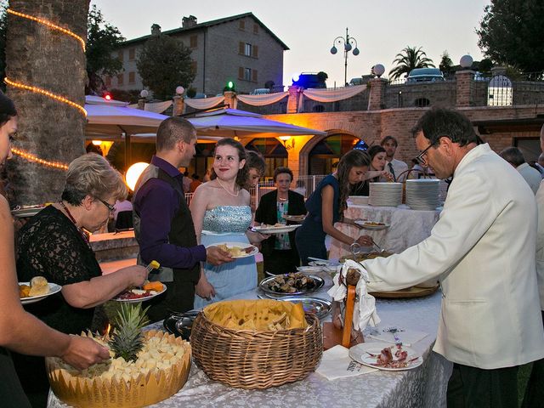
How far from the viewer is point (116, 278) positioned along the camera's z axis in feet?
7.05

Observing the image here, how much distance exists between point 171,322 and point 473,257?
1357 millimetres

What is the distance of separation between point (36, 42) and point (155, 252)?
316 cm

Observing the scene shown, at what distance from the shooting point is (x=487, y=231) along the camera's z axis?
2.08 meters

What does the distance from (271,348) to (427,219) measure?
3.96 metres

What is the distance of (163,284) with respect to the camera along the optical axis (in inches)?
111

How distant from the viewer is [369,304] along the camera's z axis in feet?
6.85

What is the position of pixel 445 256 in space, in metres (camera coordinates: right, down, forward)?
(0.71, 0.21, 2.03)

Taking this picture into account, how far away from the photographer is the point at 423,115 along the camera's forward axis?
245cm

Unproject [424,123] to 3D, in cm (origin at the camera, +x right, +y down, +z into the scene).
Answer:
(73, -38, 238)

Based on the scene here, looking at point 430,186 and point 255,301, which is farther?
point 430,186

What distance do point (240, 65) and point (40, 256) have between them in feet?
146

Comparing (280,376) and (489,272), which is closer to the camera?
(280,376)

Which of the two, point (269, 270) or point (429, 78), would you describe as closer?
point (269, 270)

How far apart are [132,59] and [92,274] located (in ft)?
168

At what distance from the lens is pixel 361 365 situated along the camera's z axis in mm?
1935

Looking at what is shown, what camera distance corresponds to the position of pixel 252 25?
150 ft

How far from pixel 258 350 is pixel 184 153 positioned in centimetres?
174

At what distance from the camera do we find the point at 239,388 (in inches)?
67.2

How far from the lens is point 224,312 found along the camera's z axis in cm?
204

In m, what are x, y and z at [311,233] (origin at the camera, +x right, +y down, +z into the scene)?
(0.40, 0.30, 5.03)

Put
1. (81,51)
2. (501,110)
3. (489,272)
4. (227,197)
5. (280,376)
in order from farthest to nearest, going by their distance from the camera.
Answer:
(501,110)
(81,51)
(227,197)
(489,272)
(280,376)

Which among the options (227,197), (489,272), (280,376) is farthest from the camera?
(227,197)
